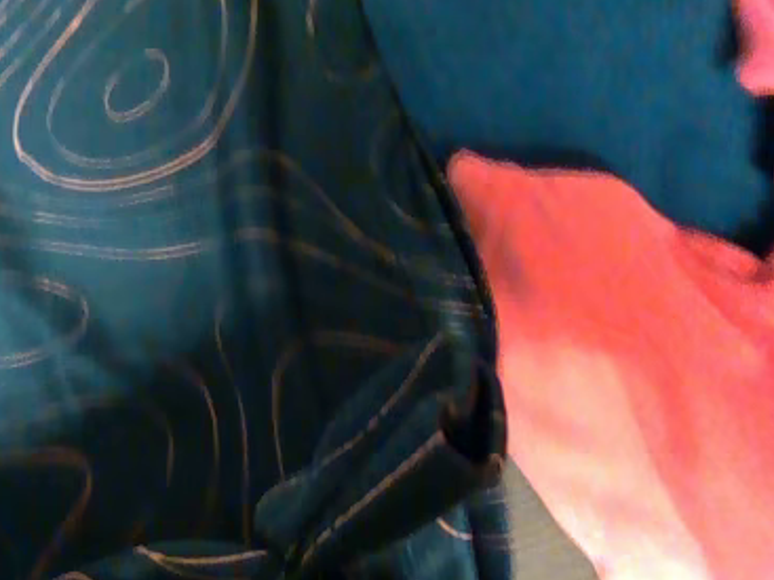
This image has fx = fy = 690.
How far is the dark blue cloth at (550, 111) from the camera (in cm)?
19.2
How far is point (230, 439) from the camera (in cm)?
22.2
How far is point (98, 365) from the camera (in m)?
0.23
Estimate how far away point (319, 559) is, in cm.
8.6
